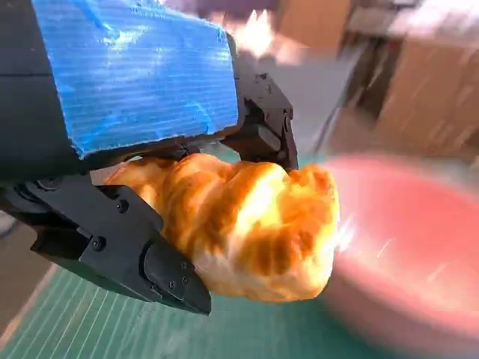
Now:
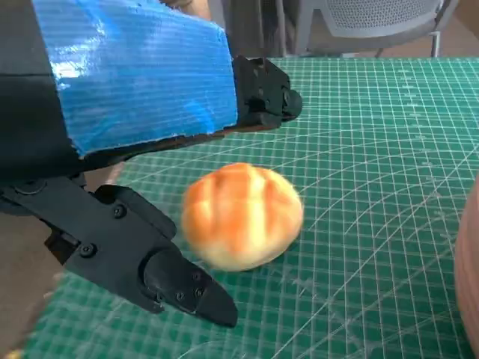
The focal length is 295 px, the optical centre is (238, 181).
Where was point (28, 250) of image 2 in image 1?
[21, 251]
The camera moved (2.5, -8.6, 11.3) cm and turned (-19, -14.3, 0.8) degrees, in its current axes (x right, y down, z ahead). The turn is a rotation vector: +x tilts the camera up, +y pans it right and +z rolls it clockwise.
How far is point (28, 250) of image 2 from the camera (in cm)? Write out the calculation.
In image 1: (21, 251)
Lens distortion: small
With the camera's turn undone = (21, 251) rotated by (19, 14.3, -0.8) degrees = (122, 151)
Shift in y = 151 − 250 = -99 px
Pixels from centre = 151 − 181 = -30 px
Depth = (focal length × move down − pixels from centre × move ahead) ÷ shift = (295 × (-8.6) − (-30) × 11.3) ÷ (-99) = (-2537 − (-339)) ÷ (-99) = -2198 ÷ (-99) = 22.2 cm
